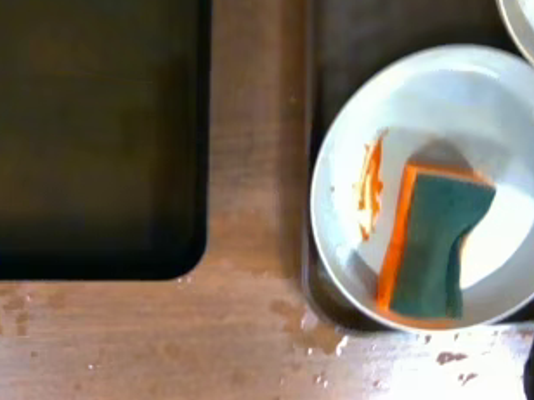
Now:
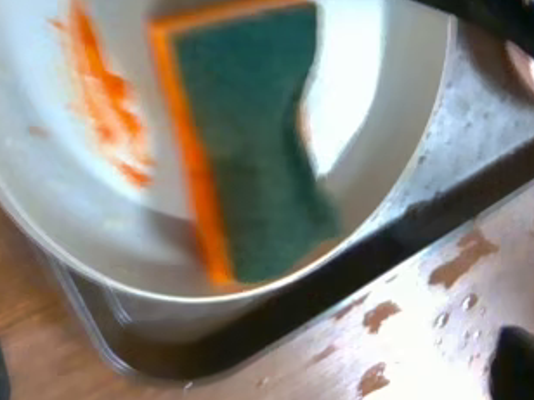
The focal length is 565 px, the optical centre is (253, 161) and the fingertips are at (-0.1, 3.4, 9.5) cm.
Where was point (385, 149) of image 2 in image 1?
[507, 290]
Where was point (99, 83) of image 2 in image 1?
[371, 181]
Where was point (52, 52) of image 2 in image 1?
[359, 158]
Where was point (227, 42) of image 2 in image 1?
[440, 187]
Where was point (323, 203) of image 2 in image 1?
[456, 296]
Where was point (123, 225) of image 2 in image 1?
[344, 252]
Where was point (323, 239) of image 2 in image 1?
[448, 317]
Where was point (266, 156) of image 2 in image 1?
[437, 253]
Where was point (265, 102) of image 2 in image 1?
[449, 224]
